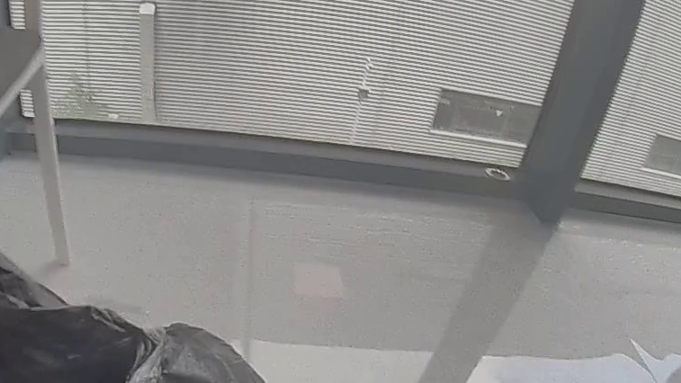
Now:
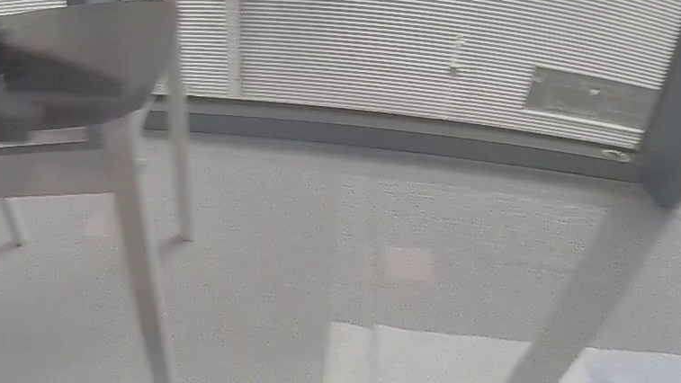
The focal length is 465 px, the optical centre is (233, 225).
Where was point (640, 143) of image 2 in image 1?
[521, 161]
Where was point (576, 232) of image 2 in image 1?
[464, 247]
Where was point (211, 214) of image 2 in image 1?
[90, 239]
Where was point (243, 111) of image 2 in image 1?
[129, 135]
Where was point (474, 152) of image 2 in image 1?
[357, 174]
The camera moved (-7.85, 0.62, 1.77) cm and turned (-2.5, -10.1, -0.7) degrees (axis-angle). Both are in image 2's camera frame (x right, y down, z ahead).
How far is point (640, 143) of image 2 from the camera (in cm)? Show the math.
Match in image 1: (521, 161)
Lens distortion: too large to triangulate
Depth by eye ~ 98.6 cm
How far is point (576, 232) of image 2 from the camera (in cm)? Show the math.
Match in image 1: (464, 247)
Lens distortion: too large to triangulate
Depth by eye ~ 85.1 cm
